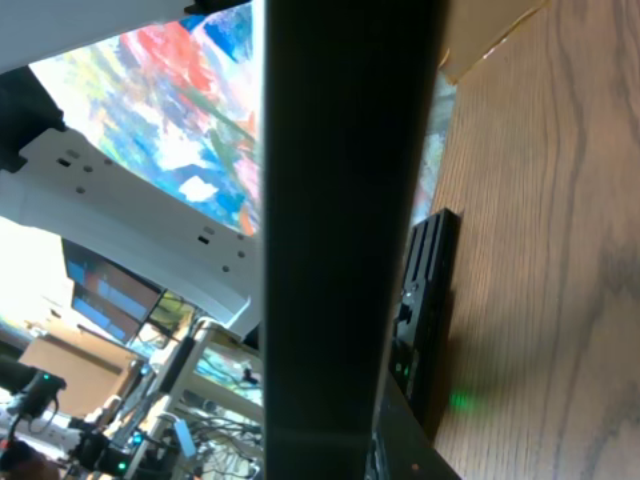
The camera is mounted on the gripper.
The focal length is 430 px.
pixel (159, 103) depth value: 108.3 cm
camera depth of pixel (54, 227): 29.3 cm
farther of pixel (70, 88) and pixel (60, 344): pixel (60, 344)
